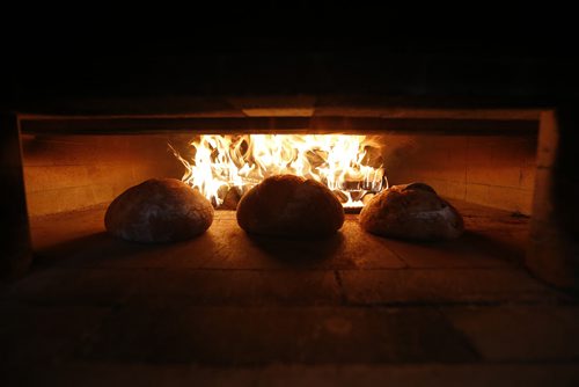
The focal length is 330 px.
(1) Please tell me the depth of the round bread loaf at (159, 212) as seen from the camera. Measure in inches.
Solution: 28.9
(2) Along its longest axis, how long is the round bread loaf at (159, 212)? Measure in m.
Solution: 0.245
